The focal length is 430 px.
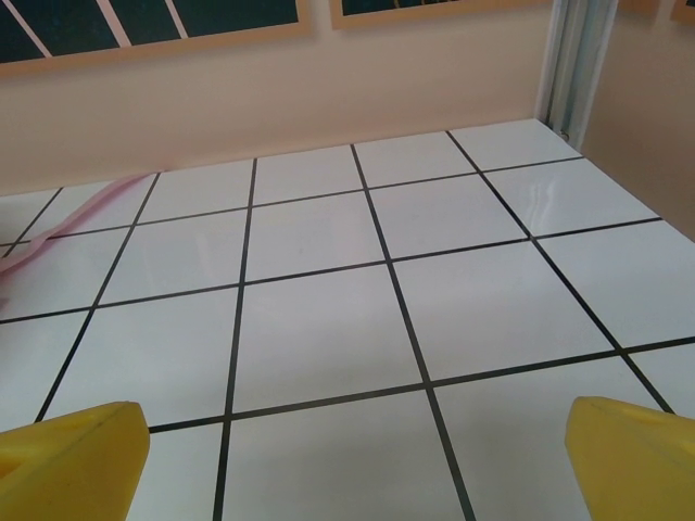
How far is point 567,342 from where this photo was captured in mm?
224

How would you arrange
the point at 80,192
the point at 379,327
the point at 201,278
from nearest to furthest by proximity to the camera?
the point at 379,327 < the point at 201,278 < the point at 80,192

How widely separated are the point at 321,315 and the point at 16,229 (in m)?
0.309

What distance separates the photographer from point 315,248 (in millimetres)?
310

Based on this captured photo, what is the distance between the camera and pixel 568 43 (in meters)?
0.422

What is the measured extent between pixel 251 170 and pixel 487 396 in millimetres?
309

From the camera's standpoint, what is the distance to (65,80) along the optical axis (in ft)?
1.332

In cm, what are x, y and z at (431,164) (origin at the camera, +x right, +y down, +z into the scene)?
(7.7, -9.2, 39.1)

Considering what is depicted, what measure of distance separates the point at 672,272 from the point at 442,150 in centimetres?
21.9

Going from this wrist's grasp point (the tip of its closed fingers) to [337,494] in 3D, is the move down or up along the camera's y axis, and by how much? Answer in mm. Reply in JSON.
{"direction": "down", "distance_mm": 61}

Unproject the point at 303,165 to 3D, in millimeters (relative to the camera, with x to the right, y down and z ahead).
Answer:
(-42, -96, 415)

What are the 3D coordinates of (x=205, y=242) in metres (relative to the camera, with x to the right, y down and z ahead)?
(-0.109, -0.017, 0.330)

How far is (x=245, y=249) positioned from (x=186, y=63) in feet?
0.716

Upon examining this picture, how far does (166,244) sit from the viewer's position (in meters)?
0.334

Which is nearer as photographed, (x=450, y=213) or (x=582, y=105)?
(x=450, y=213)

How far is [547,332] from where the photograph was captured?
0.230 metres

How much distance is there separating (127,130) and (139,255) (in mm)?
185

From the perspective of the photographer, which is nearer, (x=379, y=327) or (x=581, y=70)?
(x=379, y=327)

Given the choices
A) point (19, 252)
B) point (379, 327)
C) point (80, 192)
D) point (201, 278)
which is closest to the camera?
point (379, 327)

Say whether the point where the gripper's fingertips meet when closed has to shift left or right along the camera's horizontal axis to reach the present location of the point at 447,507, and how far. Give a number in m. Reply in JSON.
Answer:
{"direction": "right", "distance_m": 0.038}

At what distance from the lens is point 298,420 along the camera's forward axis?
205mm

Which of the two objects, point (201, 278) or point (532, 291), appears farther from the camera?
point (201, 278)

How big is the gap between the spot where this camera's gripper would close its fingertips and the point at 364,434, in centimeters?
11.2

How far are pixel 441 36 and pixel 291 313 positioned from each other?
0.327 meters

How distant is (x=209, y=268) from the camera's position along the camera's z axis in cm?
30.5

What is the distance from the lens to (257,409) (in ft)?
0.695

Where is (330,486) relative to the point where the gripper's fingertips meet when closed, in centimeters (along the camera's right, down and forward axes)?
(-0.9, 5.9, 8.7)
